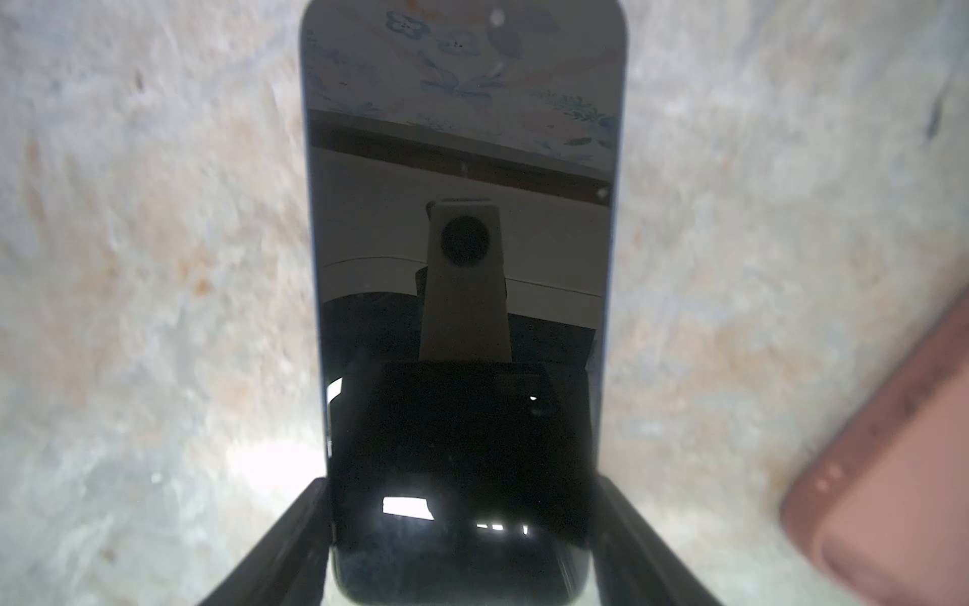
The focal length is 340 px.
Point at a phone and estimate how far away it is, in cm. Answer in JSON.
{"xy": [499, 430], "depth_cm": 8.7}
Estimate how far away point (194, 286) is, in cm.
9.6
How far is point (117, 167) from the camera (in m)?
0.09
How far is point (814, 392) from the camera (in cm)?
9.2
